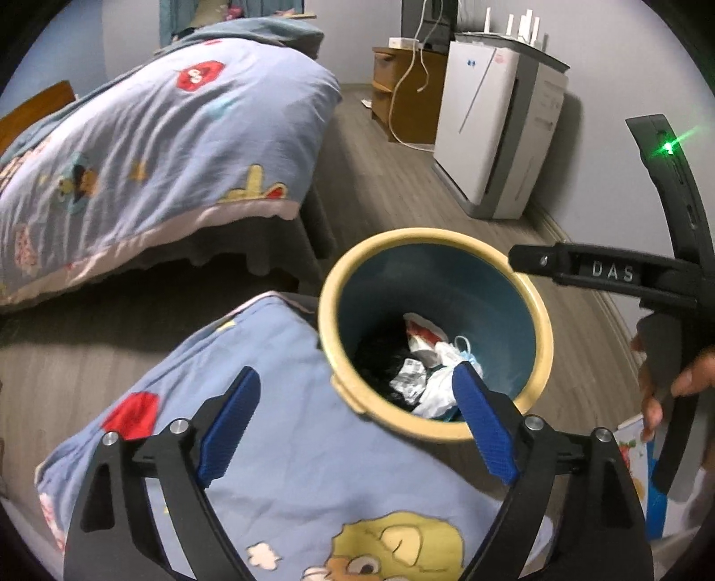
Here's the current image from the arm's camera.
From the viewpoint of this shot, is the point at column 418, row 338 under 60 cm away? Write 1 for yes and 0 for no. 1
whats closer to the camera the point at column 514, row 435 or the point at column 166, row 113 Between the point at column 166, row 113 and the point at column 514, row 435, the nearer to the camera turns out to be the point at column 514, row 435.
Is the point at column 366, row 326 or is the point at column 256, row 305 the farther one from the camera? Comparing the point at column 366, row 326 with the point at column 256, row 305, the object at greater depth is the point at column 366, row 326.
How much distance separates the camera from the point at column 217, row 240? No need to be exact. Relative to the camera, the point at column 217, row 240 sits at a depth of 44 cm.
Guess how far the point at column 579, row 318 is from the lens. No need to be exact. Relative to the camera, the point at column 579, row 318 sits at a depth of 59 cm.
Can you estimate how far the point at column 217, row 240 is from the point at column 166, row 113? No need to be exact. The distance of the point at column 166, row 113 from the point at column 217, row 240 is about 25 cm.
